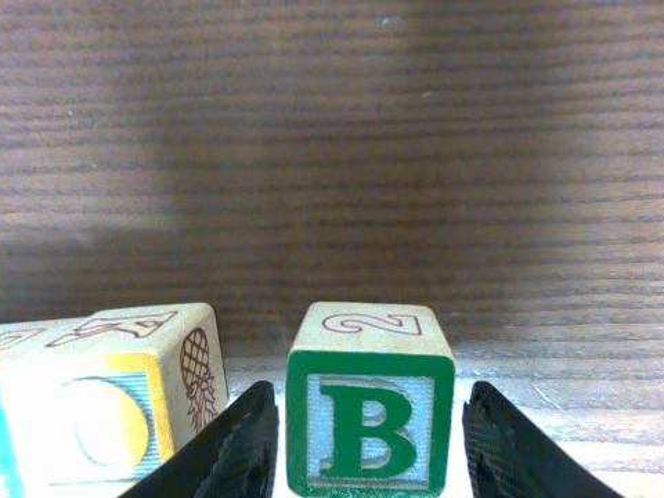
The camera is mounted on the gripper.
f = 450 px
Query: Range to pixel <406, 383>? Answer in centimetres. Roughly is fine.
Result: about 8 cm
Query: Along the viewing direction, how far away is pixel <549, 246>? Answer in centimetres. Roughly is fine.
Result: about 10 cm
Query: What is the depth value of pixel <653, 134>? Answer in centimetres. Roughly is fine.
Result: about 10 cm
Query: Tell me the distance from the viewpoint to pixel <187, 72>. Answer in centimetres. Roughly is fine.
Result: about 10 cm
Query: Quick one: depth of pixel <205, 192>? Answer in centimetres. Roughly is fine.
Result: about 11 cm
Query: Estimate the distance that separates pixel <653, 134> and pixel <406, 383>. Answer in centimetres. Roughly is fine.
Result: about 8 cm
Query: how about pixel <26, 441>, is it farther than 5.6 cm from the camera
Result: yes
